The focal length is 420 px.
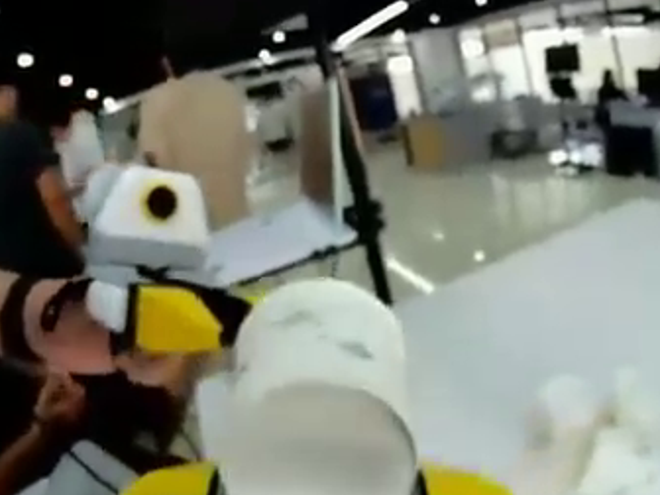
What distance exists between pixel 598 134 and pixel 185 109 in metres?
4.96

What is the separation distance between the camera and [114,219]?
0.23 meters

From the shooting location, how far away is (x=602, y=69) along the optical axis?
4089 millimetres

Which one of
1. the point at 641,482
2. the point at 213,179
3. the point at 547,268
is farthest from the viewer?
the point at 213,179

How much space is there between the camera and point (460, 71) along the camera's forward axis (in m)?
5.13

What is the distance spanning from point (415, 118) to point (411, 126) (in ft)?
0.42

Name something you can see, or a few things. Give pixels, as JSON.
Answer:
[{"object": "cup", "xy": [317, 395]}]

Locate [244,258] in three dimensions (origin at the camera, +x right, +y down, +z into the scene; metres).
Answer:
(-0.146, 0.018, 0.705)

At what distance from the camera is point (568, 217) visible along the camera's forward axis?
313.7 centimetres

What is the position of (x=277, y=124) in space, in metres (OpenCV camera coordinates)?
(-0.731, -1.772, 5.780)

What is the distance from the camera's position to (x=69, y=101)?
4.47 metres

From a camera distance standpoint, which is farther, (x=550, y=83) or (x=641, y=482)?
(x=550, y=83)

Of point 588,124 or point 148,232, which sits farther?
point 588,124

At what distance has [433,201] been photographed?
4.34 metres

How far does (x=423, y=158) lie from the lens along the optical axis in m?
5.38

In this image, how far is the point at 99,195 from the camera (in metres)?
0.25

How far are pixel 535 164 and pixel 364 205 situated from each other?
195.68 inches

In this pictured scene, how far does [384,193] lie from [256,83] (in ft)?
8.24
